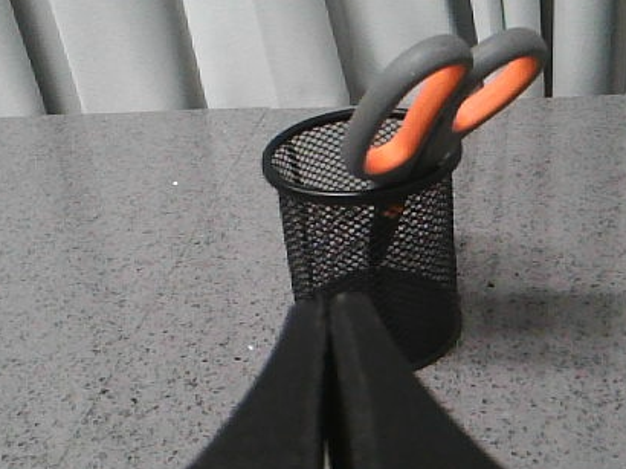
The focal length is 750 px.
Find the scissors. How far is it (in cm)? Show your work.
Pixel: (452, 104)
Opposite edges: (350, 169), (514, 27)
Span in the image = sqrt((514 - 350)^2 + (169 - 27)^2) = 217 px
True span: about 7.4 cm
Depth = focal length * true span / span in the image = 750 * 7.4 / 217 = 25.6 cm
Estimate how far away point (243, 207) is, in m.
0.49
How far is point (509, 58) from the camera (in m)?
0.25
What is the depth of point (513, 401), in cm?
31.2
